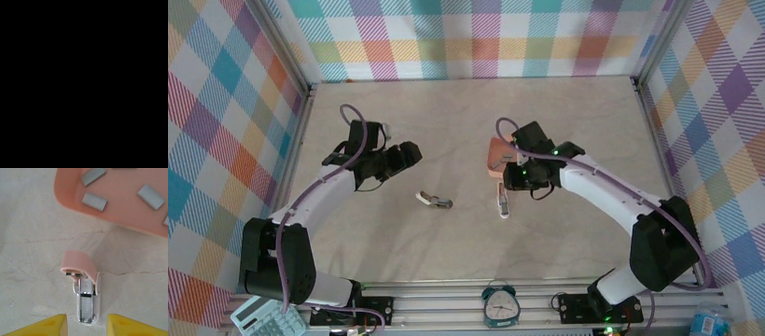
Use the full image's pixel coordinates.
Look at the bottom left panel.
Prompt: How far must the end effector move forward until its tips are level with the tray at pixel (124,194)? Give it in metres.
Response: The tray at pixel (124,194) is 0.128 m ahead.

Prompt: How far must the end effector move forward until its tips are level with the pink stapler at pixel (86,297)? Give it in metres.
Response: The pink stapler at pixel (86,297) is 0.081 m ahead.

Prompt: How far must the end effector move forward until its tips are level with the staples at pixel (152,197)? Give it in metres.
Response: The staples at pixel (152,197) is 0.115 m ahead.

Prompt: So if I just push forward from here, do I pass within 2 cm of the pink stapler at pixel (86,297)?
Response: No

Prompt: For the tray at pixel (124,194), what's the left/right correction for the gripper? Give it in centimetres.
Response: About 4.2 cm right, I think.

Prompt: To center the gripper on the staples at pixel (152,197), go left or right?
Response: Right for the staples at pixel (152,197).

